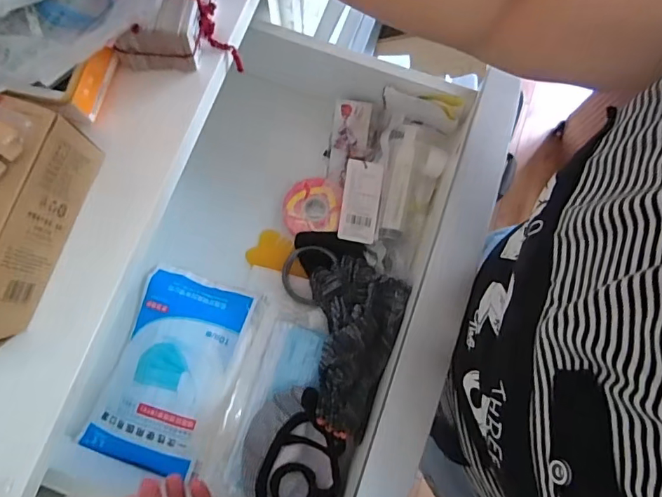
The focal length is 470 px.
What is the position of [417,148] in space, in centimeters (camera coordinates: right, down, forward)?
(10.2, -11.8, 54.9)

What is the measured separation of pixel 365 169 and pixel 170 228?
0.249m

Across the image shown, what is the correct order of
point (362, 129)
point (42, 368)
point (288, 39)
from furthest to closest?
point (362, 129), point (288, 39), point (42, 368)

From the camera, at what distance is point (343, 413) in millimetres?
461

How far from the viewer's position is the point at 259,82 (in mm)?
631

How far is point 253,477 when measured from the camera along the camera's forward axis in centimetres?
46.1

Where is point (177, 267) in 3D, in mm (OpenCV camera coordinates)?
(-185, 23, 559)

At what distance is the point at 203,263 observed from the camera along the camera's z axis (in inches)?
22.30

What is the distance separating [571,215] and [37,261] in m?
0.389

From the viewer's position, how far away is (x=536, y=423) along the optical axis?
263mm

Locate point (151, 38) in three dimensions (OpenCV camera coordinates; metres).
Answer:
(-0.152, -0.177, 0.394)

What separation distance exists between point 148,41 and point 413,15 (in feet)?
0.731

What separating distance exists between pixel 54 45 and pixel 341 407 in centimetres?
39.4

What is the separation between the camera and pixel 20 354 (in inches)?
17.69

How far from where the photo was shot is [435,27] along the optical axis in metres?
0.351

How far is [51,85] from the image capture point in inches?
14.42

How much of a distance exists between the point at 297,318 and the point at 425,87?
296 mm

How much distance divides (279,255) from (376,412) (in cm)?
21.7

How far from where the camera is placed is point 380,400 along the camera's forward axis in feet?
1.522

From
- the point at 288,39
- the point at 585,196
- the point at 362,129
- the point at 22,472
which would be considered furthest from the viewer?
the point at 362,129

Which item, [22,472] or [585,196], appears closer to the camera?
[585,196]

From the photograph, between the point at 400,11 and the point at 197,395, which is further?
the point at 197,395

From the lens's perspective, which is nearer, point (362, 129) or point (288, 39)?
point (288, 39)
